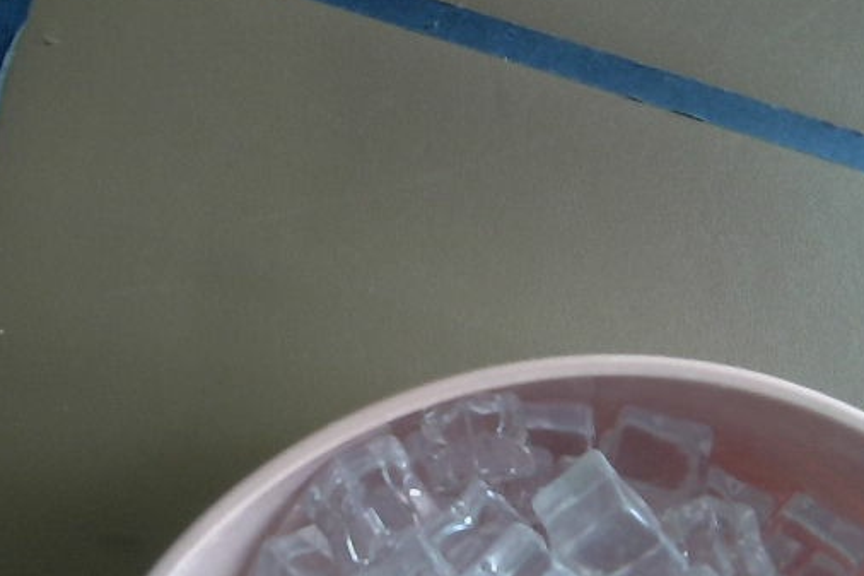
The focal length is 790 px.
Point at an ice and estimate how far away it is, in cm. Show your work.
Position in the image: (603, 530)
Endpoints: (569, 565), (644, 503)
Size in pixels = sqrt((644 - 569)^2 + (565 - 503)^2) = 97 px
True size: about 2.1 cm
Depth = focal length * true size / size in pixels = 790 * 2.1 / 97 = 17.1 cm
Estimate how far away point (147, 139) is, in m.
0.23
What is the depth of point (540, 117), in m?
0.23
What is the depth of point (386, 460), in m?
0.18
